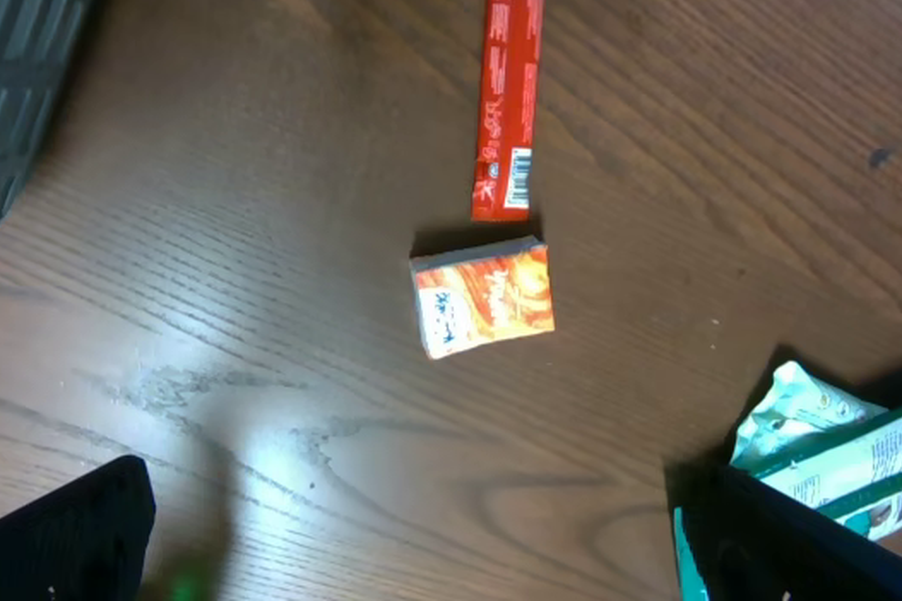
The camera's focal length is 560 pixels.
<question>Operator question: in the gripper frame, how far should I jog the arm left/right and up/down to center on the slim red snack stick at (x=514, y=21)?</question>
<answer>5.2 cm to the right; 7.2 cm up.</answer>
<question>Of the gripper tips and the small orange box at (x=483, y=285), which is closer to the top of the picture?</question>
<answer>The small orange box at (x=483, y=285).</answer>
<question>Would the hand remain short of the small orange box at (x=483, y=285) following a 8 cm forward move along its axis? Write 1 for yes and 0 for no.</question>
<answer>1</answer>
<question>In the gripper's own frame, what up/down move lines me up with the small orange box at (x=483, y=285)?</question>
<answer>5.4 cm down.</answer>
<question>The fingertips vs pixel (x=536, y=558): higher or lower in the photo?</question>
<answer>Higher.</answer>
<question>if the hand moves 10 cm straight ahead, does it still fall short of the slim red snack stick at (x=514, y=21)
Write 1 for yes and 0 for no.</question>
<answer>1</answer>
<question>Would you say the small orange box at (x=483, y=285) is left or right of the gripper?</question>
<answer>Right!</answer>
